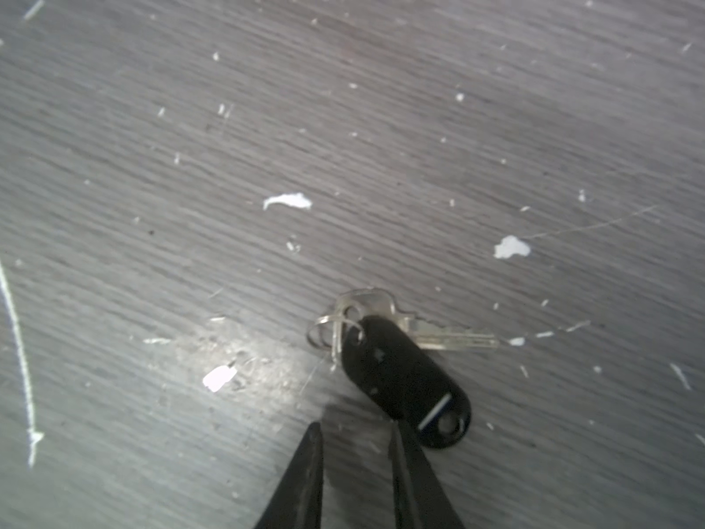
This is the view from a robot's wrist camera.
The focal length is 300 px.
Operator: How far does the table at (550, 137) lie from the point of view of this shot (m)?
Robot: 0.096 m
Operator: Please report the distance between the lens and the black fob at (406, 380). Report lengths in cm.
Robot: 9.0 cm
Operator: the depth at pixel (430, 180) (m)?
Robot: 0.098 m
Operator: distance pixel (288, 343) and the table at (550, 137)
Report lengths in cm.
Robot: 10.8 cm
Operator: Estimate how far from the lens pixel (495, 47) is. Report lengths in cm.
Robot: 9.8 cm
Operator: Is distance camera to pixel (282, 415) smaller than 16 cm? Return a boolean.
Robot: True
